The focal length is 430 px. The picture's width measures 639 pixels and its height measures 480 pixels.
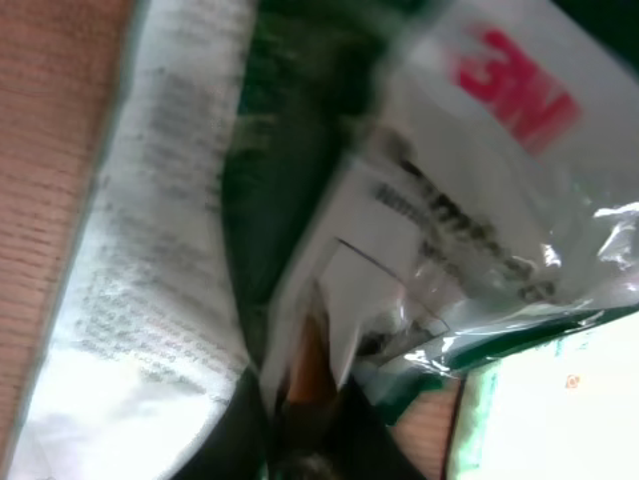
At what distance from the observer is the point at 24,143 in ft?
0.333

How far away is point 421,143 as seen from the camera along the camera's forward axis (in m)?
0.116

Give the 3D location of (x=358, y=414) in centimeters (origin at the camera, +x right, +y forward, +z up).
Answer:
(0.6, 7.2, -2.9)

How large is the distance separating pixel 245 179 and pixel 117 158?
1.28 inches

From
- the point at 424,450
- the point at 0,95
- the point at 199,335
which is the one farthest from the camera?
the point at 424,450

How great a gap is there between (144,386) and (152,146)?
0.232 feet

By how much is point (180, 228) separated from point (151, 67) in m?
0.040

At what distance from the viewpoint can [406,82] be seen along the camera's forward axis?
0.366ft

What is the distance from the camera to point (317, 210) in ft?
0.373

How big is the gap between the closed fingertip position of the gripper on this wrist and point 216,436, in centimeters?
3.3

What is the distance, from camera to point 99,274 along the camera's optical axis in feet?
0.374

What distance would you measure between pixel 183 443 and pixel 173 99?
0.340 feet

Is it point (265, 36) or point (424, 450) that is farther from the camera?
point (424, 450)

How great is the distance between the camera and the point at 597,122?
4.98 inches

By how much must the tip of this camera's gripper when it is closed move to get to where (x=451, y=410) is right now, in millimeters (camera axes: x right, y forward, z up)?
(52, 55, -24)

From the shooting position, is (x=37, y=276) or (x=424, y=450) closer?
(x=37, y=276)

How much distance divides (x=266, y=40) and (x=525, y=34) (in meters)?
0.067

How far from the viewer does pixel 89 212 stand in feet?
0.357

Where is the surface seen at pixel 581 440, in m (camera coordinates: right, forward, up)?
(0.096, 0.164, -0.074)

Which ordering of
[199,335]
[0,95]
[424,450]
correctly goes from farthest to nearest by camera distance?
[424,450], [199,335], [0,95]

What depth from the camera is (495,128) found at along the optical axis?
0.121 metres

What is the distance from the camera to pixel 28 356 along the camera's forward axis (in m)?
0.117

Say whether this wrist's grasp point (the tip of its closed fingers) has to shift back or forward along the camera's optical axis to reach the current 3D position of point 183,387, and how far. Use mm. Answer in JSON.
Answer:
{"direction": "forward", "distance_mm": 33}

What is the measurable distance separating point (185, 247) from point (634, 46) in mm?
133

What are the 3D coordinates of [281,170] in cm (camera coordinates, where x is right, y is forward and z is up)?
(-1.0, 11.2, 1.8)

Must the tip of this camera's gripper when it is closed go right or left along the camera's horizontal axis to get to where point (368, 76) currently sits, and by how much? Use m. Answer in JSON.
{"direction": "right", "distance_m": 0.019}

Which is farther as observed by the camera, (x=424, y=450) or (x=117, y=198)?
(x=424, y=450)
